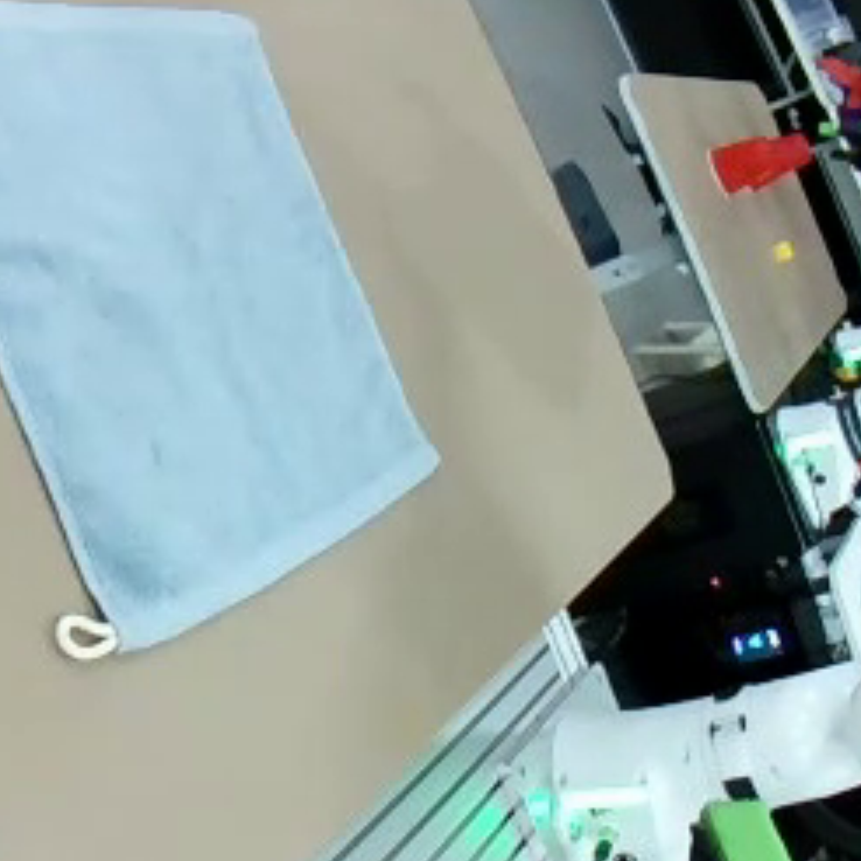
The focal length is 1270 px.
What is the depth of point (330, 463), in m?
0.76
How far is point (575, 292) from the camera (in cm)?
117.7
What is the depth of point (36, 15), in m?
0.66
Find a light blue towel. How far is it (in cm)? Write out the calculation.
Position in the image: (180, 323)
Edges: (41, 5), (283, 571)
Size in the image = √((283 − 41)² + (571 − 5)²) = 616 px
True size ≈ 34.7 cm
Depth = focal length × true size ÷ size in the image = 1270 × 34.7 ÷ 616 = 71.5 cm
